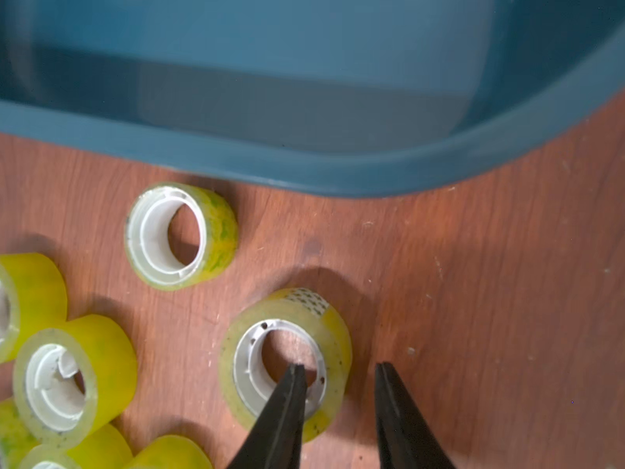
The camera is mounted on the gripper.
Operator: Please report the distance between the lens and the tape roll at <243, 366>.
a: 98 millimetres
b: 41 millimetres
c: 27 millimetres
d: 64 millimetres
Robot: a
Operator: need to line up on the tape roll at <243, 366>, how much each way
a: left 39 millimetres, up 3 millimetres
b: right 39 millimetres, up 3 millimetres
Robot: a
